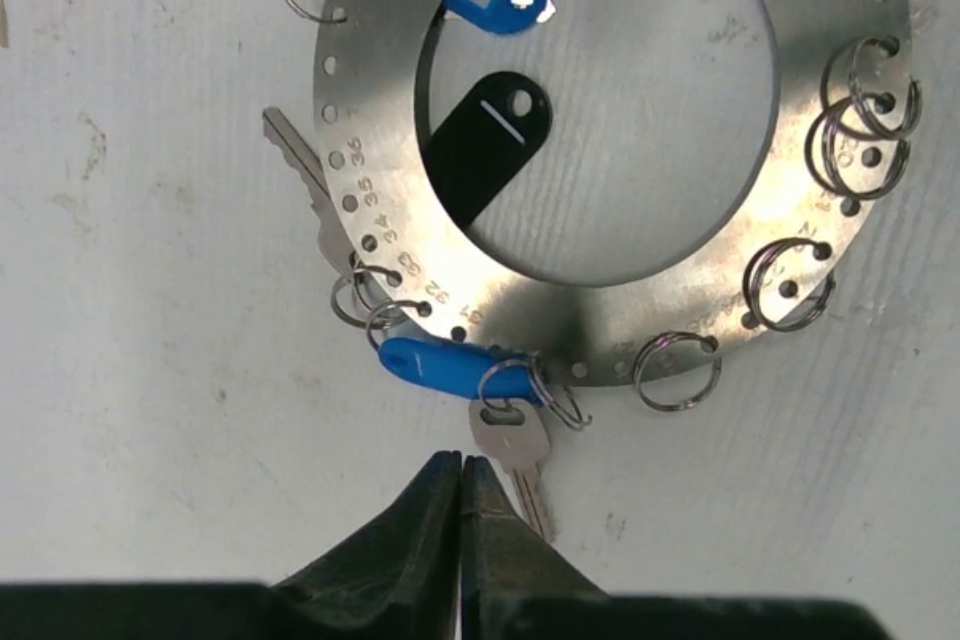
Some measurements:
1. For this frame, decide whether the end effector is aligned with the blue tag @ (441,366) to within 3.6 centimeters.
yep
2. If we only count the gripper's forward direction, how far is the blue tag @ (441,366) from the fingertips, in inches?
1.8 inches ahead.
